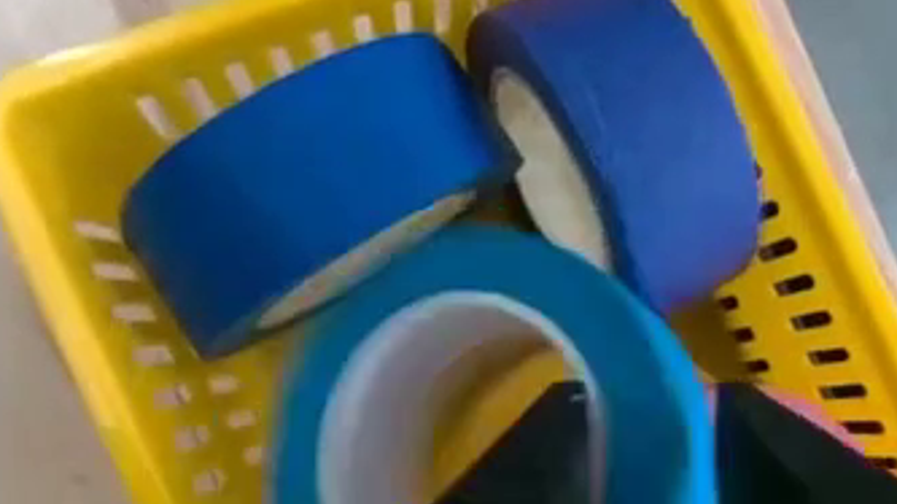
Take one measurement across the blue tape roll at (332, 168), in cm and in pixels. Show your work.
Physical size ≈ 5.4 cm
Edge pixels: (154, 284), (464, 84)
Size in the image = √((464 − 154)² + (284 − 84)²) = 369 px
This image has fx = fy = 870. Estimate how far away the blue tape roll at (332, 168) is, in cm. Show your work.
Distance = focal length × physical size ÷ size in the image = 870 × 5.4 ÷ 369 = 12.7 cm
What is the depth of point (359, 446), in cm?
12.4
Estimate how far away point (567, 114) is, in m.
0.13
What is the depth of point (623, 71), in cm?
13.2
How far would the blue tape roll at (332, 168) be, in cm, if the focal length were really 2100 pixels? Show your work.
Distance = focal length × physical size ÷ size in the image = 2100 × 5.4 ÷ 369 = 30.7 cm
